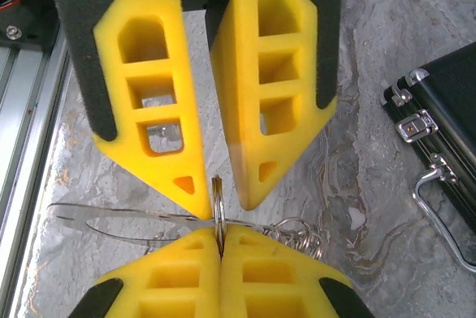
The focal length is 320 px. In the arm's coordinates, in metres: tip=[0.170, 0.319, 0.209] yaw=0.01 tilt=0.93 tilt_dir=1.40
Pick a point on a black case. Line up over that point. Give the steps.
Black case: pixel (430, 104)
Spot straight below the gripper: (166, 269)
Gap right in the image ≈ 0.248 m
Gap up in the image ≈ 0.147 m
Image right, in the arm's axes = (cos(yaw), sin(yaw)) = (cos(0.01), sin(0.01)) = (1.000, 0.010)
Image up, in the arm's axes = (-sin(yaw), cos(yaw)) = (-0.010, 1.000)
Move = gap right · image right + gap up · image up = 0.248 · (1.000, 0.010) + 0.147 · (-0.010, 1.000) = (0.247, 0.149) m
New position = tip + move = (0.170, 0.319) + (0.247, 0.149) = (0.417, 0.468) m
Length of the move = √(0.247² + 0.149²) = 0.288 m
Lined up already (within 0.02 m)? 0.288 ≥ 0.02, so no
